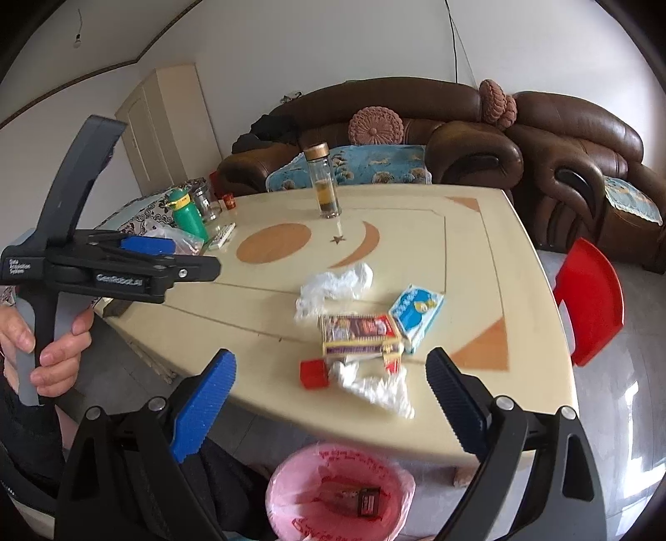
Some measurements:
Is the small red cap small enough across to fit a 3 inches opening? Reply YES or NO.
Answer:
YES.
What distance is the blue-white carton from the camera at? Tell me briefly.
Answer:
13.3 inches or so.
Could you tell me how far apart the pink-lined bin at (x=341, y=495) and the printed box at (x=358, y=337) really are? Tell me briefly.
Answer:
Around 20.9 inches, point to point.
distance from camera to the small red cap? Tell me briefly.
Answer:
Its depth is about 11.6 inches.
